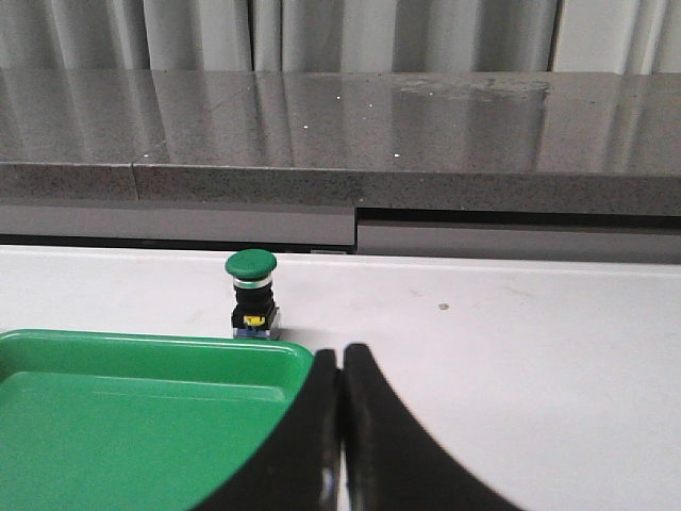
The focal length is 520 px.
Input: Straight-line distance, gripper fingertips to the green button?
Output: 27.9 cm
